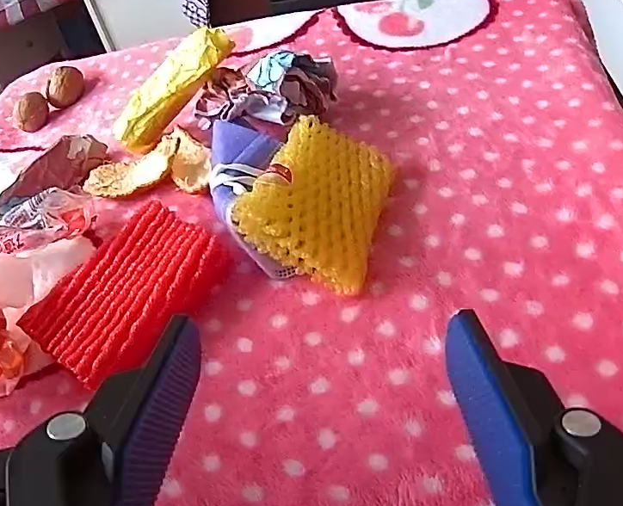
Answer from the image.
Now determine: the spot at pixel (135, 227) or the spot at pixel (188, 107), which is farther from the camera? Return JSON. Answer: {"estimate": "spot at pixel (188, 107)"}
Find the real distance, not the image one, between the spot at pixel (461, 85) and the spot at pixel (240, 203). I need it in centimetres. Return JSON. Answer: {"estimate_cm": 16.5}
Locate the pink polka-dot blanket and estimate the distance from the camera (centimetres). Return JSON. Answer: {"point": [417, 226], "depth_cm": 22.9}
